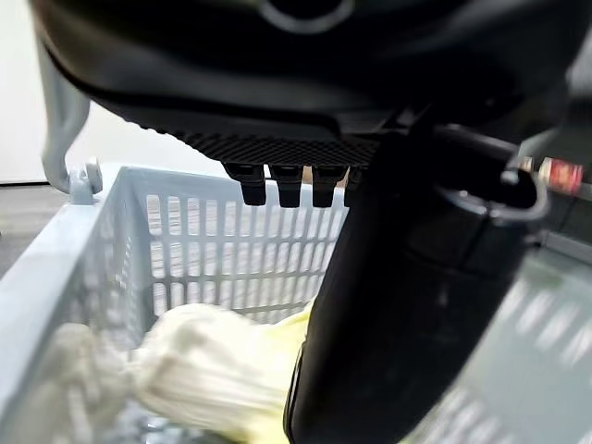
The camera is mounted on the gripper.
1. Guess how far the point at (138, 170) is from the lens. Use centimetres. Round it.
Approximately 22 cm.
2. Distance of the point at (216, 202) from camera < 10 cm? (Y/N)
N.
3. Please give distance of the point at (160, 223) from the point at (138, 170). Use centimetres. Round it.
roughly 5 cm
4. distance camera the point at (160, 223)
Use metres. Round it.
I'd say 0.24 m.
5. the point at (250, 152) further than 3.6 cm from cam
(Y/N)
Y.
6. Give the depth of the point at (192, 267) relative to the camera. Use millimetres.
Approximately 261 mm.
